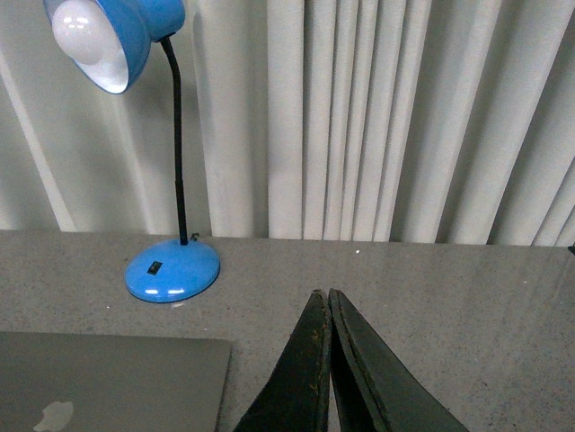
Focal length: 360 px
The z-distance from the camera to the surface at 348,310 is nine centimetres.
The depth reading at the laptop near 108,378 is thirty-eight centimetres.
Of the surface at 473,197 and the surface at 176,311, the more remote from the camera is the surface at 473,197.
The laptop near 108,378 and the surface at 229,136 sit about thirty-five centimetres from each other.
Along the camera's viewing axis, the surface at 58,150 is fifty-six centimetres out.
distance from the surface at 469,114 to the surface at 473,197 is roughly fifteen centimetres
